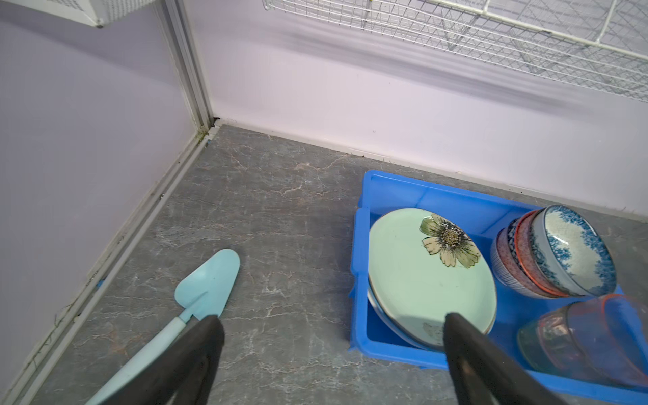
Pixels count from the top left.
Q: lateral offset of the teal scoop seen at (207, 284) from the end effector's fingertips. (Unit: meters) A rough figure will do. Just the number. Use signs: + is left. 0.17
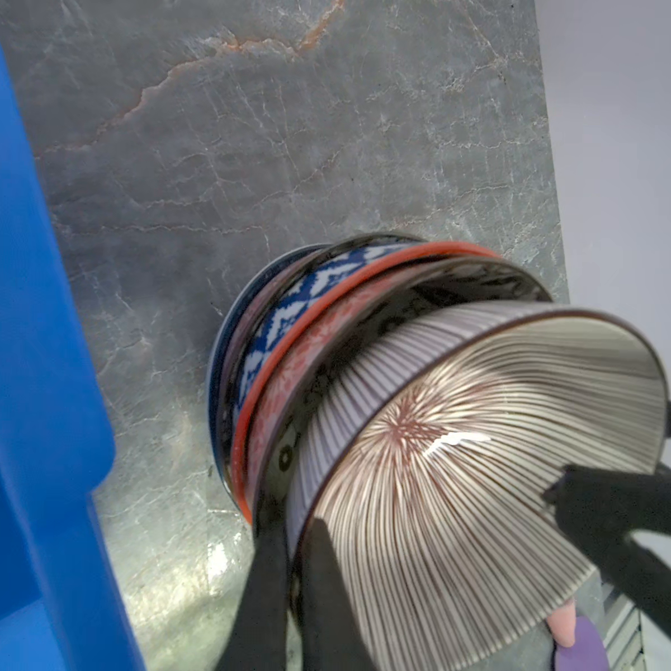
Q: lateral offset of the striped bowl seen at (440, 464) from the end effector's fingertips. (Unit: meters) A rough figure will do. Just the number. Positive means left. -0.06
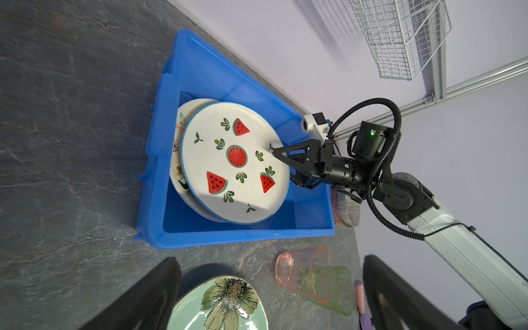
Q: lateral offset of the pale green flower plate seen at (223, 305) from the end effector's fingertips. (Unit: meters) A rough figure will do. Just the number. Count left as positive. 0.06
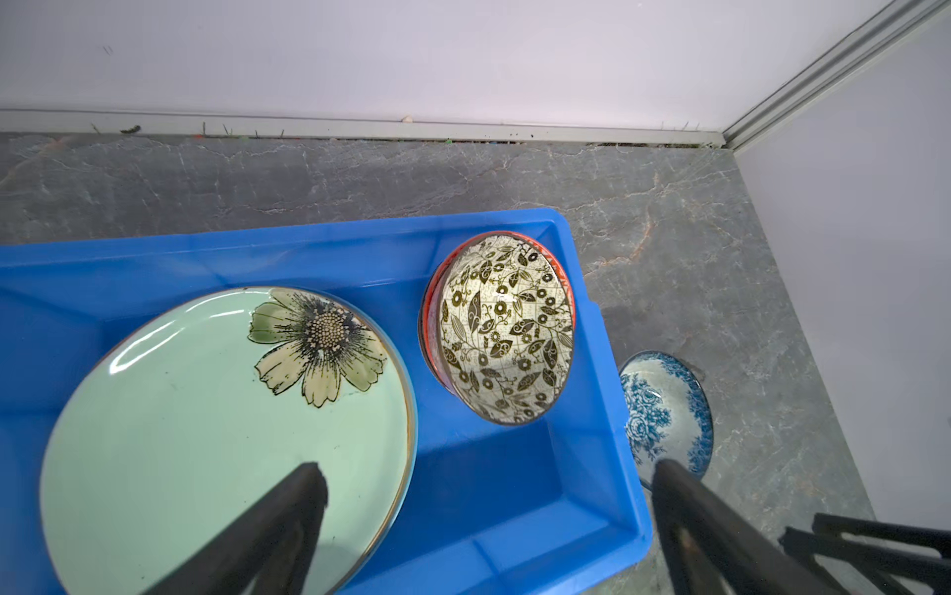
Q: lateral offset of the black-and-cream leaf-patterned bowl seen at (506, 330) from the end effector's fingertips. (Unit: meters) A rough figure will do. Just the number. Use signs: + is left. -0.02
